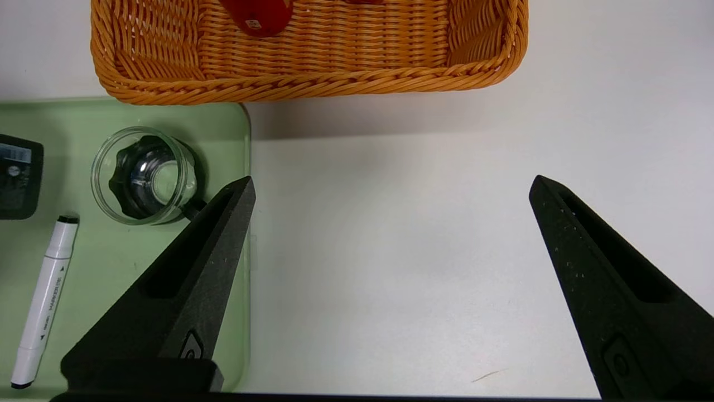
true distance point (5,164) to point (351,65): 0.280 m
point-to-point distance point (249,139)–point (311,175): 0.067 m
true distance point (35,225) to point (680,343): 0.449 m
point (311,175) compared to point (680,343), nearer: point (680,343)
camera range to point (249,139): 0.333 m
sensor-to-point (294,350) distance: 0.309 m
